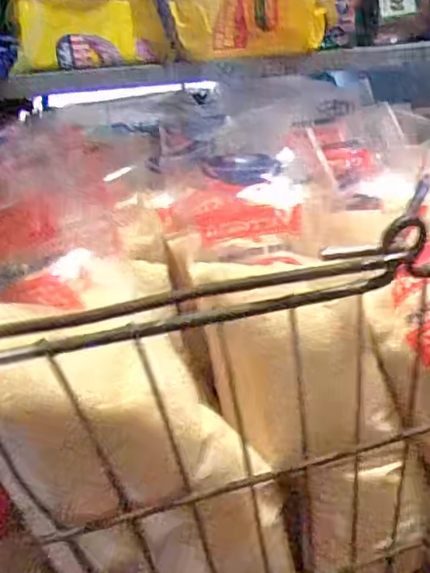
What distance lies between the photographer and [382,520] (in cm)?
27.6

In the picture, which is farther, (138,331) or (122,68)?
(122,68)

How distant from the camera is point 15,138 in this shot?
43.6 cm

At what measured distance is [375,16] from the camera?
0.476m

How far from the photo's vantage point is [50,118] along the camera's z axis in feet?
1.444

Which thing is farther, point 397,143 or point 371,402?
point 397,143

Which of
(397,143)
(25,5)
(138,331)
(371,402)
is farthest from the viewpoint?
(25,5)

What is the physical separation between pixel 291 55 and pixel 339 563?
1.244 ft

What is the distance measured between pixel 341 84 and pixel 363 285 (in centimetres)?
36.3

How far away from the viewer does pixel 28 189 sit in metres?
0.446

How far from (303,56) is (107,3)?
0.161 metres

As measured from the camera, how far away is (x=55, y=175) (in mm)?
447

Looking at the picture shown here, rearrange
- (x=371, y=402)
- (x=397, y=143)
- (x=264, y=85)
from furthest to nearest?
(x=264, y=85)
(x=397, y=143)
(x=371, y=402)

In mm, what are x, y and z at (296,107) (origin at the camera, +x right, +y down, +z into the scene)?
(69, -152, 485)

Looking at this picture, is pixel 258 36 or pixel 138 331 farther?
pixel 258 36

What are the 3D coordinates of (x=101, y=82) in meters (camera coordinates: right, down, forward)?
(-0.087, -0.157, 0.449)

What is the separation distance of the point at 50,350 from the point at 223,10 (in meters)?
0.367

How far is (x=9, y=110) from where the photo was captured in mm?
432

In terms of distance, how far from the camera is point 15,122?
433 millimetres

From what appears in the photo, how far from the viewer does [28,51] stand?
43.3 cm

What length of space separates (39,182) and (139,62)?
12.1cm

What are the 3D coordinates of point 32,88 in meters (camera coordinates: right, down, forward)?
(-0.134, -0.147, 0.436)

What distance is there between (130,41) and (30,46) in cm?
7.3
